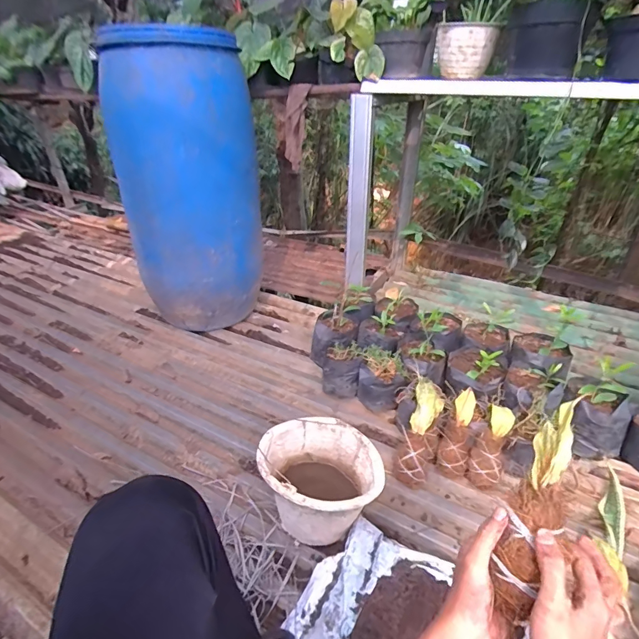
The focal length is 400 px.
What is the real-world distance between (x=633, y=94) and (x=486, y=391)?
77.4cm

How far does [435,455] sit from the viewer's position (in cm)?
96.6

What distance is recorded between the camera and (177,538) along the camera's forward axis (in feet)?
1.143

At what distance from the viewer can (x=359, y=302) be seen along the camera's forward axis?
1.377 m

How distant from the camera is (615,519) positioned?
0.847 metres

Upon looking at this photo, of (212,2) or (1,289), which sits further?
(1,289)

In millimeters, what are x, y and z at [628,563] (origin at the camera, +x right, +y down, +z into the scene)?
(592, 467, 773)

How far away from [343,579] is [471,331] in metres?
0.792

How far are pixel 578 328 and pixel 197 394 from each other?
1.351 metres

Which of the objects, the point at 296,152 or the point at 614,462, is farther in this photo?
the point at 296,152

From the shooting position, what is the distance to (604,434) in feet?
2.993

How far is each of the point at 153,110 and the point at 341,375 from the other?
35.60 inches

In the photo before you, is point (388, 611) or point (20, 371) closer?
point (388, 611)

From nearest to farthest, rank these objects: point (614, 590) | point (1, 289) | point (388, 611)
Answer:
point (614, 590)
point (388, 611)
point (1, 289)

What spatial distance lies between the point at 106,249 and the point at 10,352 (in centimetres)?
98.8

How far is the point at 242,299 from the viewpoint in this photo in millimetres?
1454

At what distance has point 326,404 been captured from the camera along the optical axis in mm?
1195

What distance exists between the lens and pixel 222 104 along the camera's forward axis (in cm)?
116.5

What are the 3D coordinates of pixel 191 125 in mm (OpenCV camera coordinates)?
(-363, -548, 1141)

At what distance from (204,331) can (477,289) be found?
1221 millimetres

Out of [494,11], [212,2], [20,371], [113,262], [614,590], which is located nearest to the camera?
[614,590]

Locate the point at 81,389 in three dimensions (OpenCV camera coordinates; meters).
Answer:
(-0.714, 0.209, 1.212)

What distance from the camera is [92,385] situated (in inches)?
47.97
